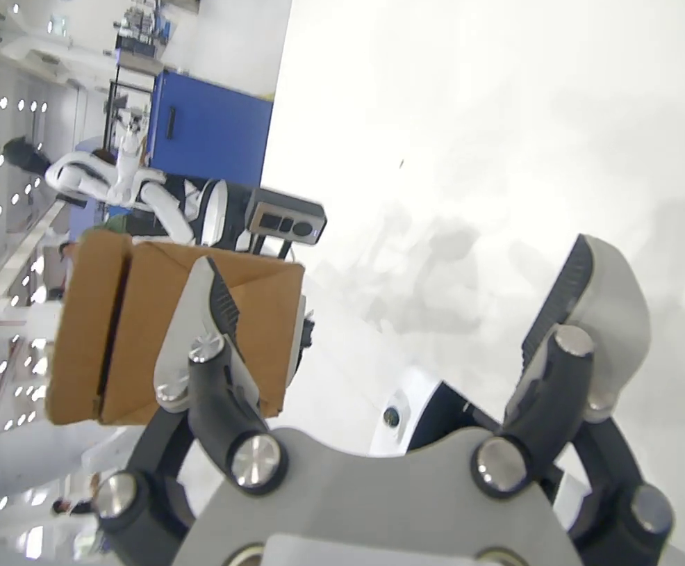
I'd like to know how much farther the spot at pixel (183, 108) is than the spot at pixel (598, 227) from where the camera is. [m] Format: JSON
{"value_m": 1.11}
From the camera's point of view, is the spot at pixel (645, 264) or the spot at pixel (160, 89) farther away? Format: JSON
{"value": "spot at pixel (160, 89)"}
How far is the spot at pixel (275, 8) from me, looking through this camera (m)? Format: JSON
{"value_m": 2.59}
